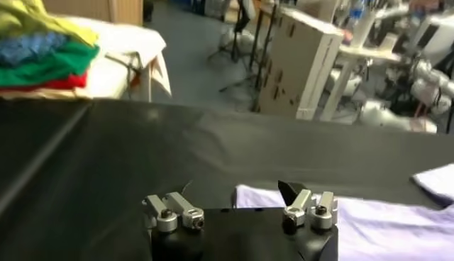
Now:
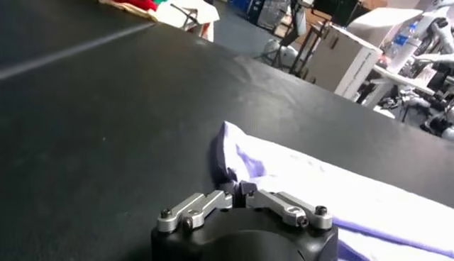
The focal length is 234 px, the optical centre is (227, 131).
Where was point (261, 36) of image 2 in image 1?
[212, 28]
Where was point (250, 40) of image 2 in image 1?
[203, 35]
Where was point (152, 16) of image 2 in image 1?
[83, 97]
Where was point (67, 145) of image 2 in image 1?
out of view
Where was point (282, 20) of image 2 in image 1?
[229, 5]
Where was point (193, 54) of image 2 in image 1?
[148, 145]
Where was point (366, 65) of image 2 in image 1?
[331, 51]
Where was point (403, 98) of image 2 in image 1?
[368, 64]
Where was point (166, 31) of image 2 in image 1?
[107, 113]
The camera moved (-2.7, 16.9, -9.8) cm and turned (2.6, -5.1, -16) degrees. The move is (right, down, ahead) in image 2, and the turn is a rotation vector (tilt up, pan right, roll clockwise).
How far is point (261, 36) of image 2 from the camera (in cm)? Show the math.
Same point in image 1: (212, 28)
Lens distortion: small
With the camera's turn undone = (212, 28) rotated by (-2.6, 5.1, 16) degrees = (260, 43)
Disparity in y = 43 − 36 = 7 px, too small to triangulate
Estimated depth ≈ 491.7 cm
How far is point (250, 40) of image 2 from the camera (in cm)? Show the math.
Same point in image 1: (203, 35)
Lens distortion: small
With the camera's turn undone = (203, 35) rotated by (-2.6, 5.1, 16) degrees = (249, 47)
Disparity in y = 47 − 40 = 7 px, too small to triangulate
Estimated depth ≈ 437.4 cm
